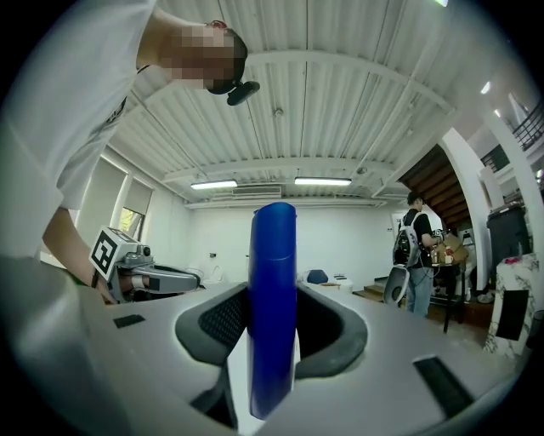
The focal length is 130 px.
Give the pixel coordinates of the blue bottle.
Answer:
(272, 256)

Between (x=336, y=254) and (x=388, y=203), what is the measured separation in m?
2.60

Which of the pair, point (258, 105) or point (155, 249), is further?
point (155, 249)

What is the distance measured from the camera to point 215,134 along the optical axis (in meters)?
1.76

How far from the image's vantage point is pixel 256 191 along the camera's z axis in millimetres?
3123

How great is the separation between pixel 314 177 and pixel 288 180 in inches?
28.66

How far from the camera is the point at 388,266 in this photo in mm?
2928

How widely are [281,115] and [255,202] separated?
2.24 meters

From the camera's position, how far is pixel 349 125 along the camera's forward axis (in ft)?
4.95

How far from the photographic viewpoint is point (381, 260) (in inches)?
119.02

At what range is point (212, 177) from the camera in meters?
2.94

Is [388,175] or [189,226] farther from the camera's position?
[189,226]

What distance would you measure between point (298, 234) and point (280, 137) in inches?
98.08

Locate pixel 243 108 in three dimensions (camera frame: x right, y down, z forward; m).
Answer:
(-0.398, -1.451, 1.387)

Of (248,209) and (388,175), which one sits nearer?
(388,175)

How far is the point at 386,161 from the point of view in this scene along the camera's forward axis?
2.05 meters

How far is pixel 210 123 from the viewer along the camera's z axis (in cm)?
156.2

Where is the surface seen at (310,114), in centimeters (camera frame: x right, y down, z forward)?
(51.1, -141.0, 144.7)
